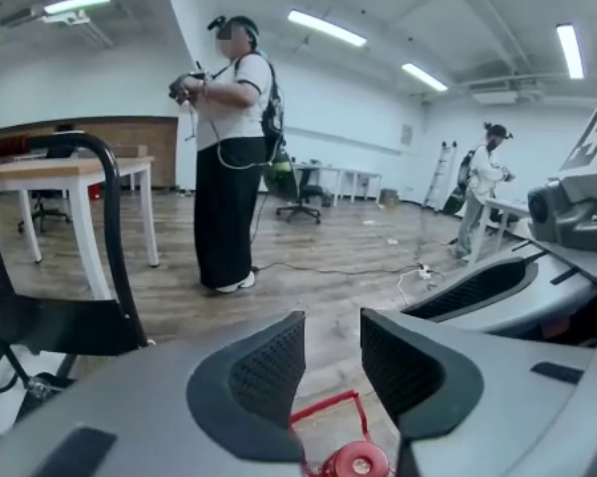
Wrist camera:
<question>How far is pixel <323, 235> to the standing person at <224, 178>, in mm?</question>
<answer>Looks like 1528 millimetres.</answer>
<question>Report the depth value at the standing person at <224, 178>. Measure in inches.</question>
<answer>Looks like 35.6 inches.</answer>
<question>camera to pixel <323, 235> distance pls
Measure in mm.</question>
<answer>I'd estimate 2270 millimetres.</answer>
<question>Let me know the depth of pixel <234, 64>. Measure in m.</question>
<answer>That's 0.744 metres.</answer>
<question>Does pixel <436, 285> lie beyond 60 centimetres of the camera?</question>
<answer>yep</answer>
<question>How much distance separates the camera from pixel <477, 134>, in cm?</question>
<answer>Approximately 309.3 centimetres.</answer>
